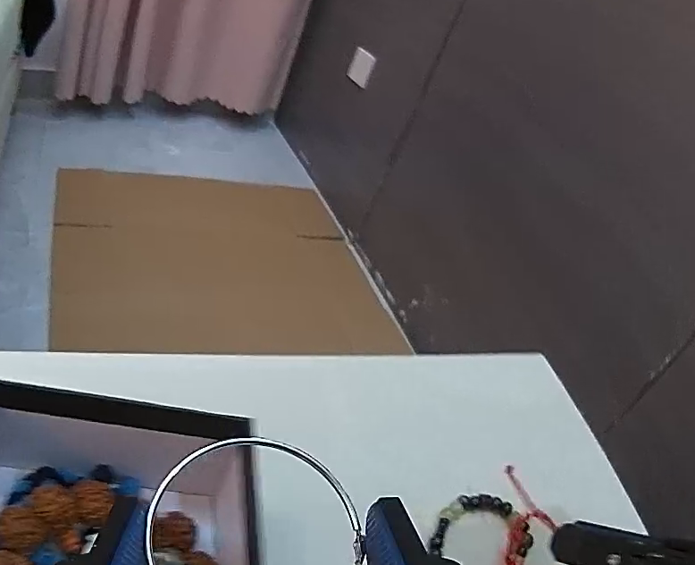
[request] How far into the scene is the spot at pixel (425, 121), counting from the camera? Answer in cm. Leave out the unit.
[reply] 111.3
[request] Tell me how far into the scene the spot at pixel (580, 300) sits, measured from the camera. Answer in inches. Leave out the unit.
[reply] 30.6
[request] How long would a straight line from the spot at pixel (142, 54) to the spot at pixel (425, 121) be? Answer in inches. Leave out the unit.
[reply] 32.7
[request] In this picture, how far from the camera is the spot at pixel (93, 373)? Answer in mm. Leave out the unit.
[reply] 251
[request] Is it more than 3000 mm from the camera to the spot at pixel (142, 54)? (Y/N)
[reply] N.
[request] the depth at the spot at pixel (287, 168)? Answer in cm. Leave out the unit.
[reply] 155.5
